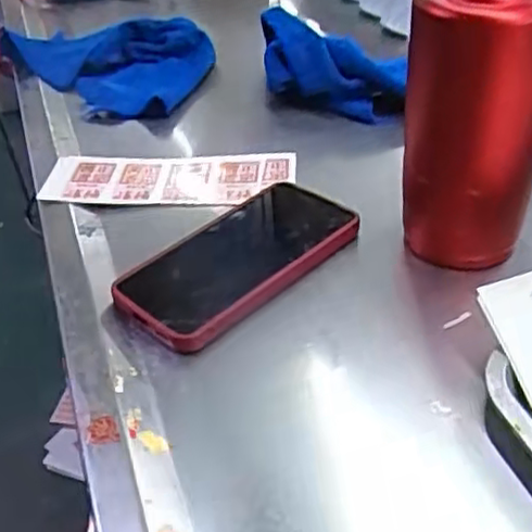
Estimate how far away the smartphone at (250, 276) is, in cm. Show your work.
Opposite edges: (141, 326), (341, 205)
True size parallel to the image plane ≈ 15.6 cm
Size in the image = sqrt((341 - 141)^2 + (326 - 205)^2) = 234 px
Focal length ≈ 740 px
Depth = focal length * true size / size in the image = 740 * 15.6 / 234 = 49.3 cm
